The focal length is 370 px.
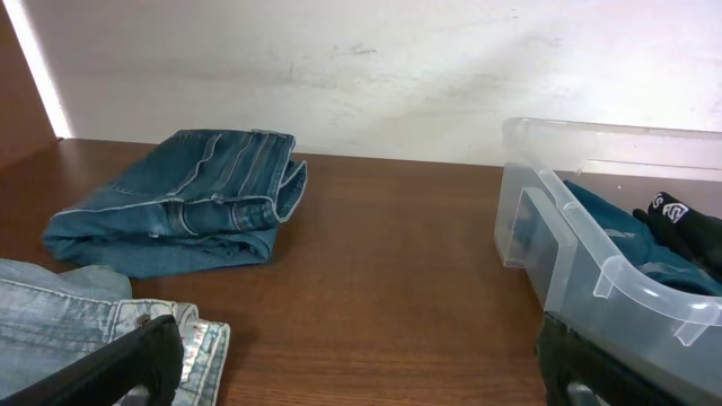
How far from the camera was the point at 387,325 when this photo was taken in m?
0.316

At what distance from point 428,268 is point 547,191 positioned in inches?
6.01

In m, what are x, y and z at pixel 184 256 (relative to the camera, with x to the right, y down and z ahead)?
(-0.175, 0.052, 0.359)

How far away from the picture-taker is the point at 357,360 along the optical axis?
28.4cm

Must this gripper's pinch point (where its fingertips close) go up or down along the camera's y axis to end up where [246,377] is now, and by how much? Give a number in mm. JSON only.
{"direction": "down", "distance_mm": 94}

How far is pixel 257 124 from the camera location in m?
0.615

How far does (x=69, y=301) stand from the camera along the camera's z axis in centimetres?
25.5

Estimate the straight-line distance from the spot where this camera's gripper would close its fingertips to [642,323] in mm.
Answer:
168

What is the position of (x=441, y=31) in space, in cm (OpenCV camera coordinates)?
(11.4, -24.9, 52.5)

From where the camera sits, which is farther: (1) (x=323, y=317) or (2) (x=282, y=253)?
(2) (x=282, y=253)

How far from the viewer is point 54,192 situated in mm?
486

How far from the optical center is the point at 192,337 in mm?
247

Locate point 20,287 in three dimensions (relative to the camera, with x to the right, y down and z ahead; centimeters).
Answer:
(-23.8, 5.8, 25.3)

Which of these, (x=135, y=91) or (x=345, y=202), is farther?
(x=135, y=91)

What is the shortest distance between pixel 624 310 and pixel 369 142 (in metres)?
0.472

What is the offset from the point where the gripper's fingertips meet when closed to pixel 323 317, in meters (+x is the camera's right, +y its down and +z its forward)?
(-0.033, 0.066, 0.225)

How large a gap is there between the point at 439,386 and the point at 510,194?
0.212m

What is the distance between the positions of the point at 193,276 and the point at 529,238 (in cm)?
33.0

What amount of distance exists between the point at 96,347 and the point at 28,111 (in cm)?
54.6

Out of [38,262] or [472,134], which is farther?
[472,134]

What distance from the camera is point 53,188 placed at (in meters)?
0.494

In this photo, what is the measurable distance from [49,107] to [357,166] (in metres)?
0.537

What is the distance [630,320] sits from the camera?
0.188m

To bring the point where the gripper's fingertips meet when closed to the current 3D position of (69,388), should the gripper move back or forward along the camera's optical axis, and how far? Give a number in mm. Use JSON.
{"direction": "back", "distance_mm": 35}

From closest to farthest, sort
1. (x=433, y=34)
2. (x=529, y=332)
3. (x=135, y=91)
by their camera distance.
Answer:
1. (x=529, y=332)
2. (x=433, y=34)
3. (x=135, y=91)

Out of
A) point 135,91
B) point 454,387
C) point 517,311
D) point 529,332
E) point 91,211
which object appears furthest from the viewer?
point 135,91

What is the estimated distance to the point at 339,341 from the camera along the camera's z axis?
0.300 metres
